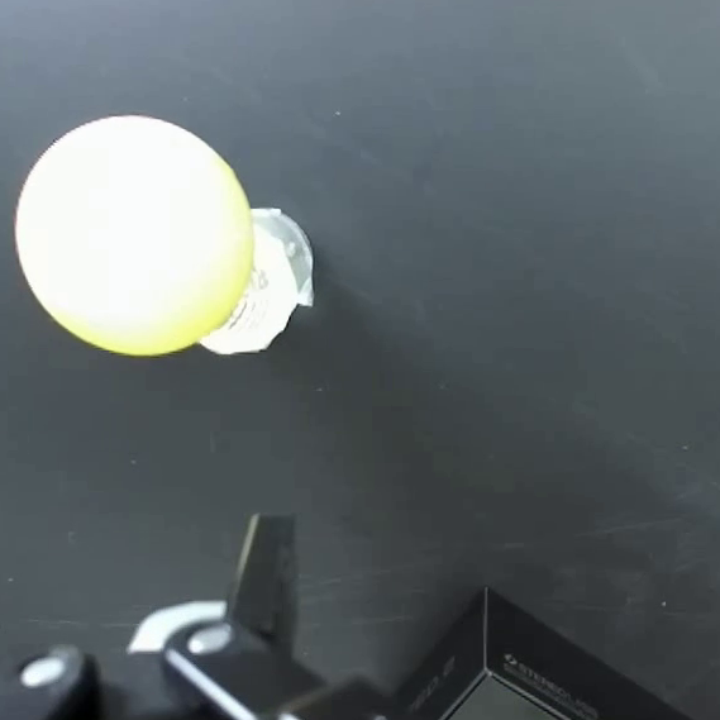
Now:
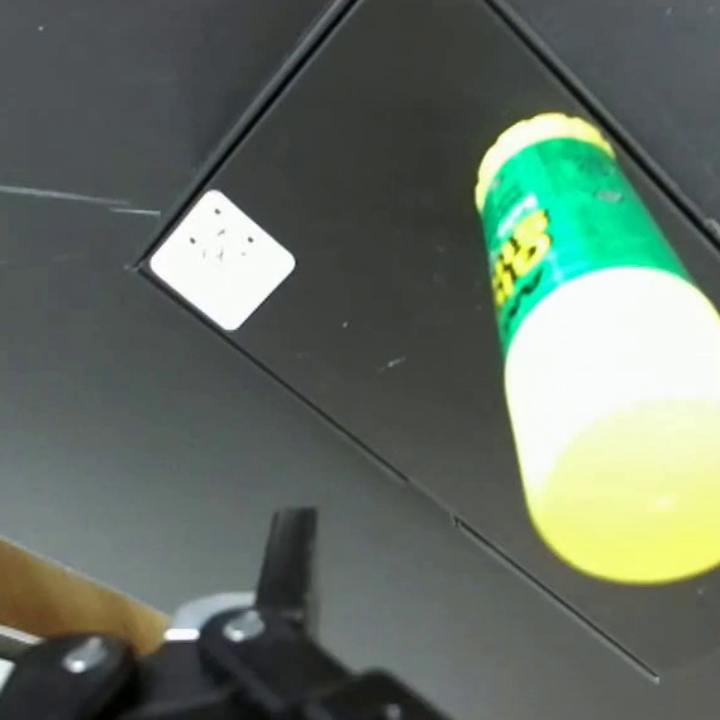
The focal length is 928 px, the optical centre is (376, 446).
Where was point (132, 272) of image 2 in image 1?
out of view
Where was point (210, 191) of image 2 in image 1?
out of view
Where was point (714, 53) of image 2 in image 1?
[650, 637]
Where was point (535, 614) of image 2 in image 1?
out of view
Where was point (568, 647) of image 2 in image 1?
out of view
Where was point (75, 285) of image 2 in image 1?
out of view
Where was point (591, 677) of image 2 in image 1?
out of view
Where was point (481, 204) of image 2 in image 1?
out of view
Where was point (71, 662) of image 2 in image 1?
on the gripper
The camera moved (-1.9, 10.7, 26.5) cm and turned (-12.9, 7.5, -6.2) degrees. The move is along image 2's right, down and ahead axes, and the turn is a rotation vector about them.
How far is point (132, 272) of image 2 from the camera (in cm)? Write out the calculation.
Same point in image 1: out of view, so can't triangulate
Estimated depth ≈ 30.3 cm
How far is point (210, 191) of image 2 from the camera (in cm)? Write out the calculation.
Same point in image 1: out of view, so can't triangulate
Estimated depth ≈ 20.7 cm
